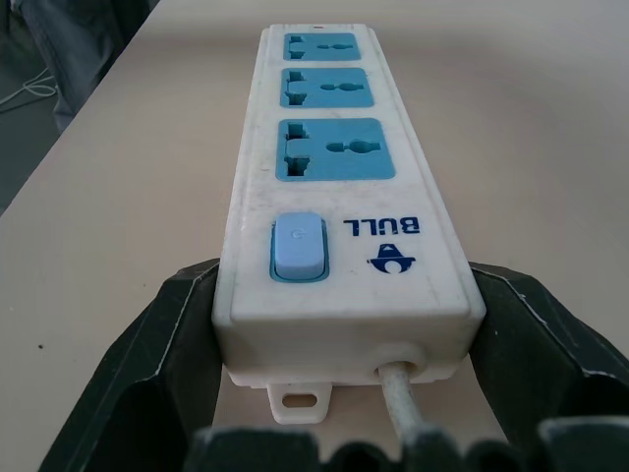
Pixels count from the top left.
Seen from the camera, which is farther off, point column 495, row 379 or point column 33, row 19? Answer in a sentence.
Comparing point column 495, row 379 with point column 33, row 19, the object at greater depth is point column 33, row 19.
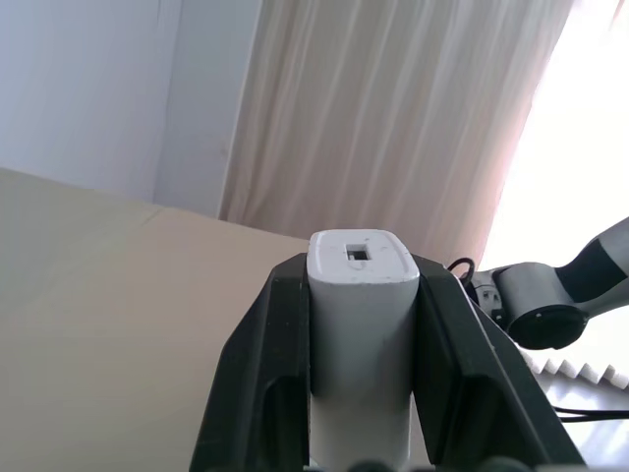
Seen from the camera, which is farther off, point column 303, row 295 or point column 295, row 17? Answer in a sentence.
Comparing point column 303, row 295 with point column 295, row 17, the object at greater depth is point column 295, row 17.
